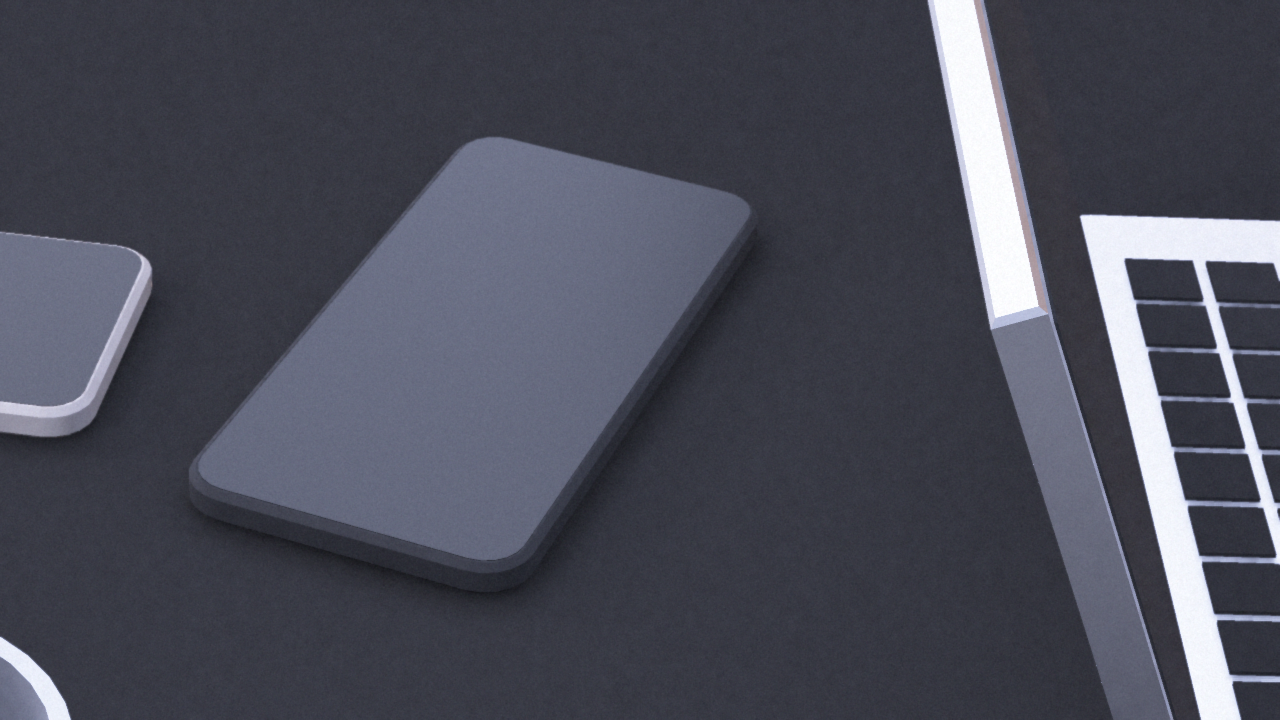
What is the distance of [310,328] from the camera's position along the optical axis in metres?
0.77

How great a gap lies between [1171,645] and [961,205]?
26.3 centimetres

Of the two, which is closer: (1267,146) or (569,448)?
(569,448)

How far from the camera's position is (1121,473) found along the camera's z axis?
577 millimetres

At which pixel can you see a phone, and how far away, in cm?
[477,365], 75.9 cm

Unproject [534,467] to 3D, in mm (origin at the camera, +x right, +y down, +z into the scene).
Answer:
(-22, 23, 729)

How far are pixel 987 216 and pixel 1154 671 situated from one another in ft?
0.24

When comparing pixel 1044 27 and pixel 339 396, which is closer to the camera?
pixel 339 396

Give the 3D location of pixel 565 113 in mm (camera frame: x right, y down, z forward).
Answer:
(-19, -62, 867)

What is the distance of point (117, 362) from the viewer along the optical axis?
2.502 feet

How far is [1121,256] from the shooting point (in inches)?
31.62

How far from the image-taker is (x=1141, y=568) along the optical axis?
0.55 m

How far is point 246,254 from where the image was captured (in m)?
0.81

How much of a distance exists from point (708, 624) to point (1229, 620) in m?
0.10

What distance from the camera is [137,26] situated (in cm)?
89.1

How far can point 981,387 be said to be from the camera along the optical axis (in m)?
0.78

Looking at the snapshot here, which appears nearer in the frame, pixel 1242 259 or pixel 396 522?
pixel 396 522

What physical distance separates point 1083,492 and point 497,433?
0.27 m
